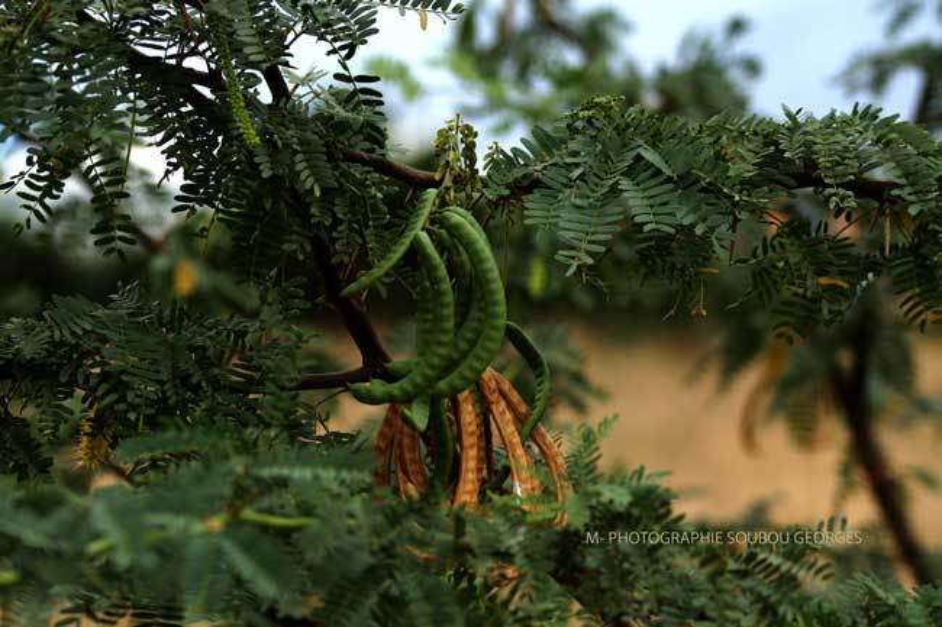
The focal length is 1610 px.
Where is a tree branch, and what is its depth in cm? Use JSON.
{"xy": [874, 453], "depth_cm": 260.4}
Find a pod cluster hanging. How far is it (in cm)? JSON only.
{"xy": [457, 372], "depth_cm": 105.7}
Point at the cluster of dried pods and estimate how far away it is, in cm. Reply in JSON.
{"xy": [473, 446], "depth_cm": 108.6}
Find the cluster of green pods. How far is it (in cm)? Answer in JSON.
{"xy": [448, 314], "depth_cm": 106.1}
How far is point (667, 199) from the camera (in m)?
1.12
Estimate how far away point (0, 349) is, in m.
1.16
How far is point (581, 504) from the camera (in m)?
1.00
